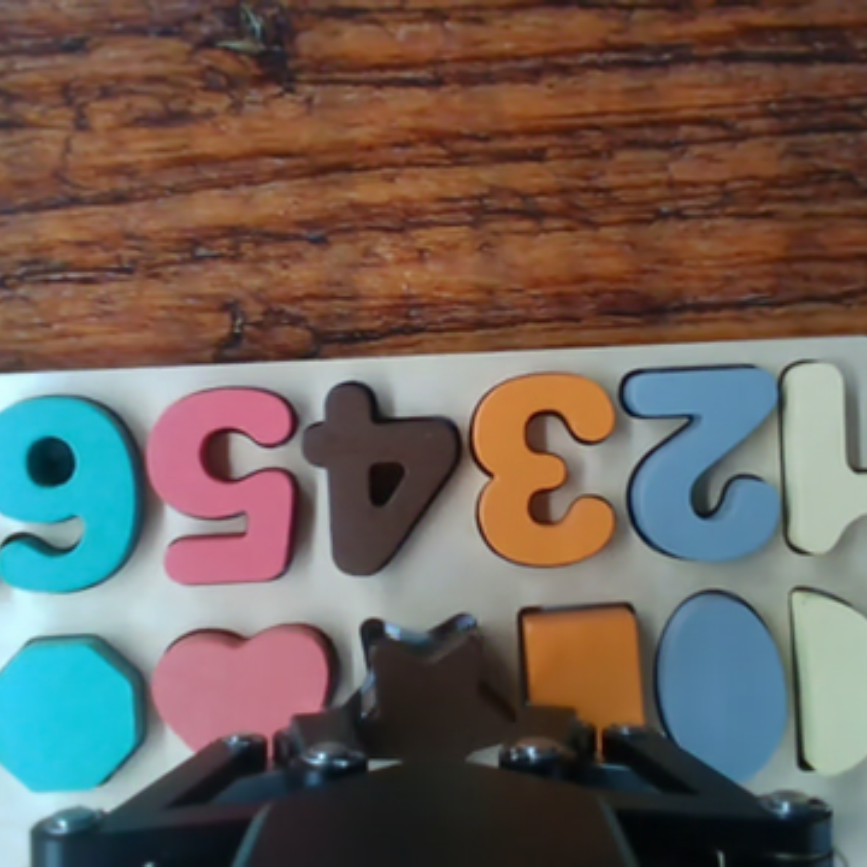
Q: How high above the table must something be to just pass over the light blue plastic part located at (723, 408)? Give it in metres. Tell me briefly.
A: It reaches 0.021 meters.
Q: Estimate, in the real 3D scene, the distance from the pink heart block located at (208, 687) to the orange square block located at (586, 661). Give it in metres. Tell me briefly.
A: ~0.086 meters
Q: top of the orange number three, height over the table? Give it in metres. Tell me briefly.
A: Its top is 0.023 meters up.
